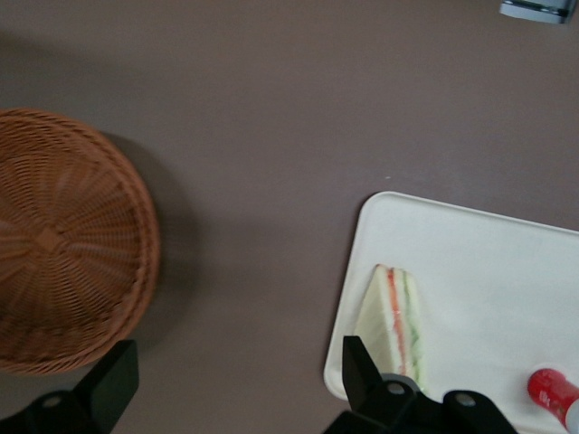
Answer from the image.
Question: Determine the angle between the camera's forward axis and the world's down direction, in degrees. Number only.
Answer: 3

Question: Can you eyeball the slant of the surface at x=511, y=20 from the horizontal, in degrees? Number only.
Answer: 0

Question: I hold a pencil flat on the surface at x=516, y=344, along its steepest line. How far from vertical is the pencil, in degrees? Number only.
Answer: 90

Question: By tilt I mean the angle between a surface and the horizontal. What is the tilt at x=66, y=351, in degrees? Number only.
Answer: 57

